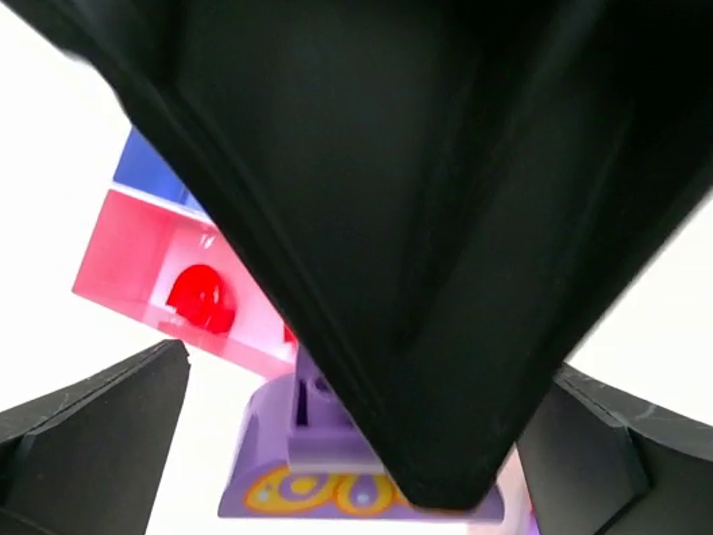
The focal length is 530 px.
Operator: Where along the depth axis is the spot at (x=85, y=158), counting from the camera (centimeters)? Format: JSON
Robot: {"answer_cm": 42.9}
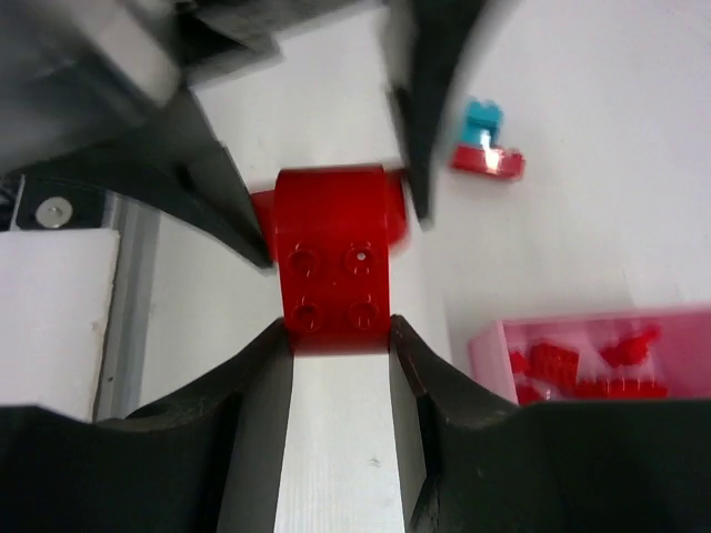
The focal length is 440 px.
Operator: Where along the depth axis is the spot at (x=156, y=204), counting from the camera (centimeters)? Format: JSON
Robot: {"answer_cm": 13.5}
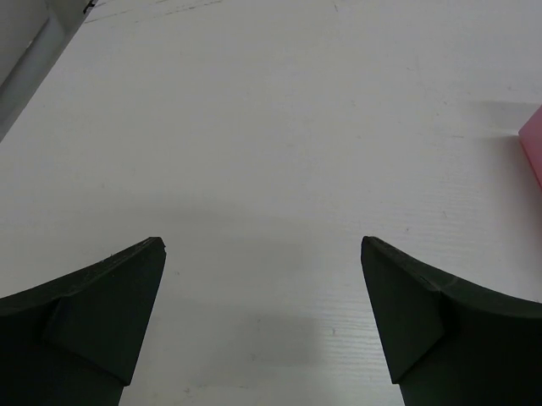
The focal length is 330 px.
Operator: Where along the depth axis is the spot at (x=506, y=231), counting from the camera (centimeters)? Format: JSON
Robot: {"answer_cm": 23.9}
